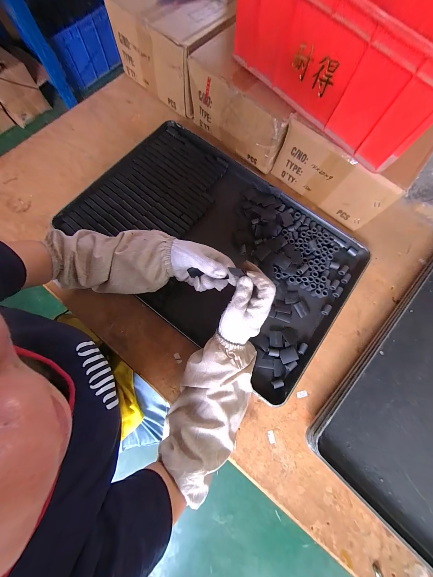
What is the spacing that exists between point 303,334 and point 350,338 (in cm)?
10.4

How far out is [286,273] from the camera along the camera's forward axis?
1.416 ft

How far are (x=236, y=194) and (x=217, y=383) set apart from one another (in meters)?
0.416

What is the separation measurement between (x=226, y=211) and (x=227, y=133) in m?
0.196

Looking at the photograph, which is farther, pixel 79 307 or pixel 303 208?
pixel 303 208

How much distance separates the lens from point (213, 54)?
0.445m

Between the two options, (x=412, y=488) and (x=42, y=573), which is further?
(x=412, y=488)

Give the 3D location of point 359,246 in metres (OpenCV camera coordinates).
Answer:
(0.324, -0.094, 0.464)

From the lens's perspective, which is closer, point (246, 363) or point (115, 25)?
point (246, 363)

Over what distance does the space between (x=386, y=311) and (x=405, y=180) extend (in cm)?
25.9

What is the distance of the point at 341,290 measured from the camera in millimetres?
443

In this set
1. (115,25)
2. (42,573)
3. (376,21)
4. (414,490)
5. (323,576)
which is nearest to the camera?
(42,573)

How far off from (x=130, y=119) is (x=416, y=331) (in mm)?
842

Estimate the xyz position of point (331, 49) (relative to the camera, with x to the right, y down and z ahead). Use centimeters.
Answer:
(16.7, -34.8, 29.8)

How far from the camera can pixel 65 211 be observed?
451 mm

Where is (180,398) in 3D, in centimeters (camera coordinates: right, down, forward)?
(-6.3, 19.2, 35.8)

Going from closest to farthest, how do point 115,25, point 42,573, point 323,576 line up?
point 42,573, point 115,25, point 323,576

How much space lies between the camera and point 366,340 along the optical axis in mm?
425

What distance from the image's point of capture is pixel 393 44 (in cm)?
25.1

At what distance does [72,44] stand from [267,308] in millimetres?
2270

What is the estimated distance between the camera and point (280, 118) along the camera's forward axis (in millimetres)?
399

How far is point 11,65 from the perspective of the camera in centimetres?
126.3

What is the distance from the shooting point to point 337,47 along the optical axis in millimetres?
292
